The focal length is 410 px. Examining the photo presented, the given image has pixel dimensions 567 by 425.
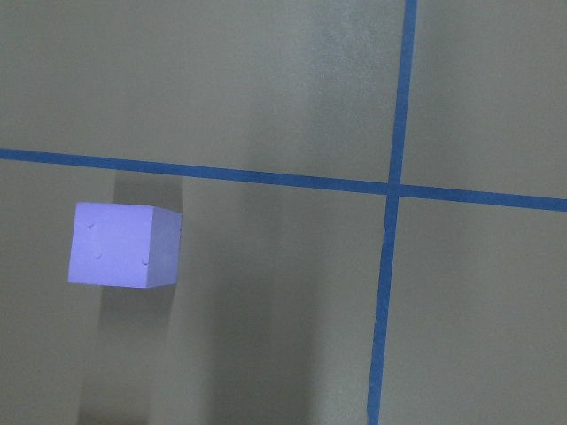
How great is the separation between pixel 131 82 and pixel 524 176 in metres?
0.356

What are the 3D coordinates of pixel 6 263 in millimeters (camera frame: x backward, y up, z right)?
(-376, -49, -256)

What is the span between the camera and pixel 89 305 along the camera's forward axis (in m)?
0.364

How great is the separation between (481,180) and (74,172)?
0.360 metres

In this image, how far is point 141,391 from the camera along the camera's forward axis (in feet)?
1.154

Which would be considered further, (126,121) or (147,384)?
(126,121)

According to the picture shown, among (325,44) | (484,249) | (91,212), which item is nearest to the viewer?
(91,212)

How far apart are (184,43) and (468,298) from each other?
0.335m

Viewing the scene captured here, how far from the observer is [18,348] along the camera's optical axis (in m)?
0.367

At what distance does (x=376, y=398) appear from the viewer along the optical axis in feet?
1.089

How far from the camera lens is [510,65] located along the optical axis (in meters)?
0.346

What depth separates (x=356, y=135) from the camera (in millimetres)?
355

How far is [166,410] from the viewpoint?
1.142ft

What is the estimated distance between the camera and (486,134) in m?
0.343

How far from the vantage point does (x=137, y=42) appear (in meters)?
0.385

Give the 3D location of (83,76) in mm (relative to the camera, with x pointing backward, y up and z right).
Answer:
(-387, 128, -190)

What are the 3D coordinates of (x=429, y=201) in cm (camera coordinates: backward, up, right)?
(-34.3, 0.8, 12.2)

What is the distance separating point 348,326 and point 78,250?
22.1cm

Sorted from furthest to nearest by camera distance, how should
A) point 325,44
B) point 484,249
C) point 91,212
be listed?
point 325,44 > point 484,249 > point 91,212

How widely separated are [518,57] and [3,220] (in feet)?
1.589

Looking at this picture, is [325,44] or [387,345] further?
[325,44]

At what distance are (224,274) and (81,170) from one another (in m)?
0.166

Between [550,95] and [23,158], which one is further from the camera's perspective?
[23,158]
